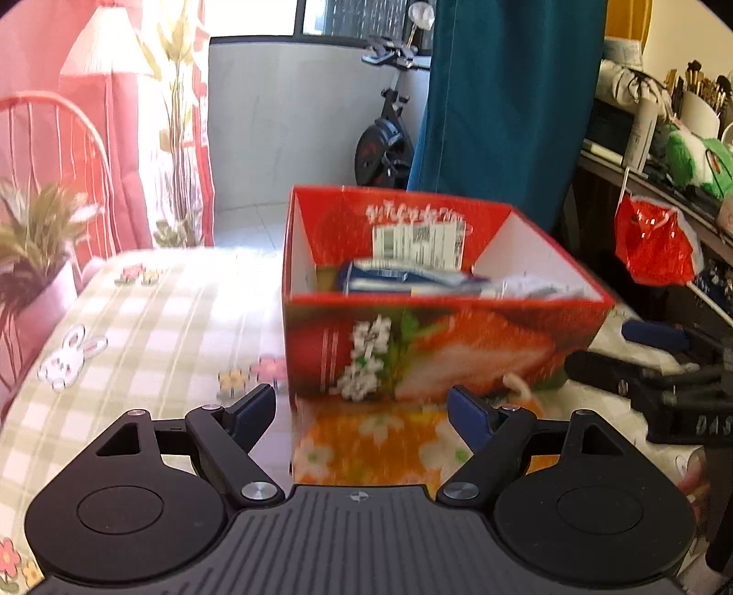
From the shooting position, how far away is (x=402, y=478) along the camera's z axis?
0.187m

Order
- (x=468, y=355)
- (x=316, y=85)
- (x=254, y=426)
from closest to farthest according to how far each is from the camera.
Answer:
1. (x=254, y=426)
2. (x=468, y=355)
3. (x=316, y=85)

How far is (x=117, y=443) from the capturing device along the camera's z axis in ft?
0.232

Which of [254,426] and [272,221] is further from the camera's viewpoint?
[272,221]

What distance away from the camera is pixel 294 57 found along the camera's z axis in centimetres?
147.8

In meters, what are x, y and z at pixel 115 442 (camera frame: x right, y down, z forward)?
(-0.066, 0.036, 0.070)

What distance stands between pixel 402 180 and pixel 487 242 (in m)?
1.146

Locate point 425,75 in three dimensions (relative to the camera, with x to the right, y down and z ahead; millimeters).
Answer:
(325, -1171, 1403)

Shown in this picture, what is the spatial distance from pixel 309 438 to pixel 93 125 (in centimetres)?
53.1

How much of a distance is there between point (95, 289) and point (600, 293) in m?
0.629

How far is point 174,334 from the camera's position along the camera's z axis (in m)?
0.344

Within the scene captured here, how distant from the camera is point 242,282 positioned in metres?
0.441

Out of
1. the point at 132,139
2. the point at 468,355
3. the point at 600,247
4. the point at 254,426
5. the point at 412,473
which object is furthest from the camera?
the point at 600,247

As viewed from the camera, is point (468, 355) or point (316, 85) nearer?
point (468, 355)

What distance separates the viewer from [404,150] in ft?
4.961

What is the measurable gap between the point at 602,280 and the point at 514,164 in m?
0.329

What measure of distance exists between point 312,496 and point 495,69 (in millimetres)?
545

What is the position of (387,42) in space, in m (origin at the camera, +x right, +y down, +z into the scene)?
(0.135, -1.356, 1.352)

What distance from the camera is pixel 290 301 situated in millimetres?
215

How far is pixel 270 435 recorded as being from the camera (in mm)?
271

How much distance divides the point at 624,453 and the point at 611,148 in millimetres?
715

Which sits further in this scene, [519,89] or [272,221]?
[272,221]

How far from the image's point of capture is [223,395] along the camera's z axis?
11.62 inches
